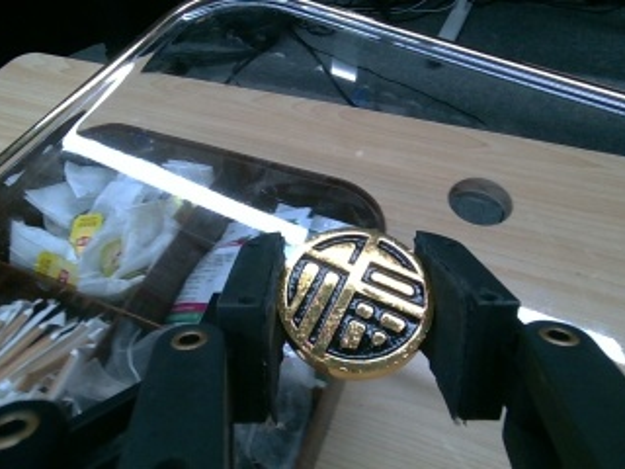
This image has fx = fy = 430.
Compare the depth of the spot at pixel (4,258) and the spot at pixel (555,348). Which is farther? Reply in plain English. I think the spot at pixel (4,258).
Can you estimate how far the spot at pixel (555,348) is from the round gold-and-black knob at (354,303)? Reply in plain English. It's about 37 millimetres.
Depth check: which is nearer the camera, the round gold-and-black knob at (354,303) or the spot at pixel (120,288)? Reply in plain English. The closer one is the round gold-and-black knob at (354,303).
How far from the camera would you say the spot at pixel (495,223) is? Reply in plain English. Estimated at 326 millimetres.
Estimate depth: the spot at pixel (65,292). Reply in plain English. 253 millimetres, roughly.
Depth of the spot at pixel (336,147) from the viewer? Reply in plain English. It's roughly 385 millimetres from the lens.
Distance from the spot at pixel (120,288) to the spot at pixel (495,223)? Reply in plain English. About 269 millimetres apart.
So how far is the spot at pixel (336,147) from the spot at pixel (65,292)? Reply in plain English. Approximately 243 millimetres.
